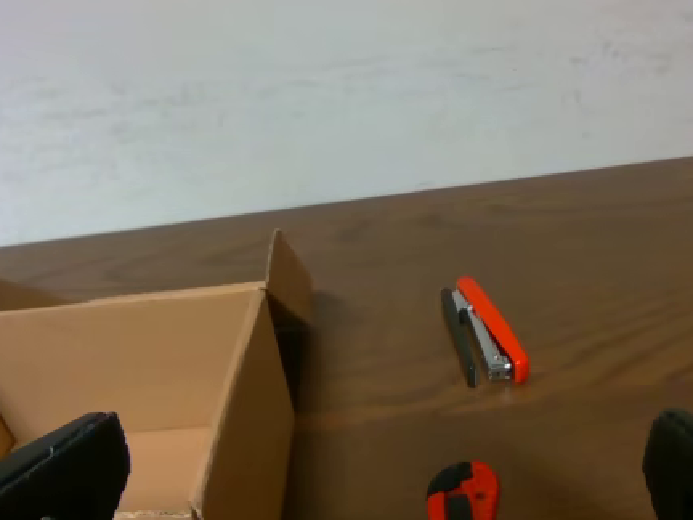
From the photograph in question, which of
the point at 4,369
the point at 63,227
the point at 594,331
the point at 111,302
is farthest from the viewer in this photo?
the point at 63,227

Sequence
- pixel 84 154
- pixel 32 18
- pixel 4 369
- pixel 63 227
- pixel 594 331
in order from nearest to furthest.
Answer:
pixel 4 369 < pixel 594 331 < pixel 32 18 < pixel 84 154 < pixel 63 227

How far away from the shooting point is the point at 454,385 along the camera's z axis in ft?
1.121

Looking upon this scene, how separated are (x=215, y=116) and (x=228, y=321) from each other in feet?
1.094

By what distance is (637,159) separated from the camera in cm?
61.2

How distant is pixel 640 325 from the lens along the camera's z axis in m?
0.368

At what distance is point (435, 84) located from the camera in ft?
1.844

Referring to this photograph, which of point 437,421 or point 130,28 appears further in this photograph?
point 130,28

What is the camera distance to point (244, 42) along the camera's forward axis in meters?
0.535

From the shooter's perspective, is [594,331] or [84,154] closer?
[594,331]

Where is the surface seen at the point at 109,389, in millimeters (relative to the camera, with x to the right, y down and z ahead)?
(-147, 81, 331)

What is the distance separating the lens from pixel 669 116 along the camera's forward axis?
1.926 ft

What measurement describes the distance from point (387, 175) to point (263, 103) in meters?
0.160

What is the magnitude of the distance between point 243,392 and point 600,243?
37.4 cm

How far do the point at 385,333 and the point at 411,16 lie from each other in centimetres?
33.4

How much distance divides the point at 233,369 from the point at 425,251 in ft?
0.987

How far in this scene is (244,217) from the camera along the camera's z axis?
62.1cm

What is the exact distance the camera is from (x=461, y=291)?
400mm

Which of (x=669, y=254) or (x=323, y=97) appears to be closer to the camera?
(x=669, y=254)

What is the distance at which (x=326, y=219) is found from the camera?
59.2cm

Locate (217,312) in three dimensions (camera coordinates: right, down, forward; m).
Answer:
(-0.073, 0.030, 0.301)

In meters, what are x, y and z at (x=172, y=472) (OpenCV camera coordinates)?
(-0.103, 0.127, 0.314)

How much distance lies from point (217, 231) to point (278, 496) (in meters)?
0.371
